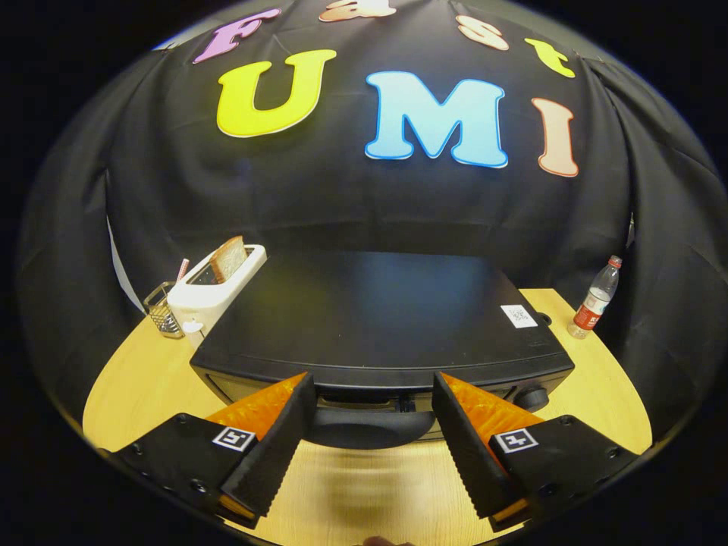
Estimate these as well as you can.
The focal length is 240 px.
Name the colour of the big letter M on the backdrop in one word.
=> blue
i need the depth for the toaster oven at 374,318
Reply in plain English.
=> From the lens, the toaster oven at 374,318 is about 206 millimeters away.
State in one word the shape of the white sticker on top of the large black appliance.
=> square
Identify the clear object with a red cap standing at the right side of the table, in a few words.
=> a plastic bottle
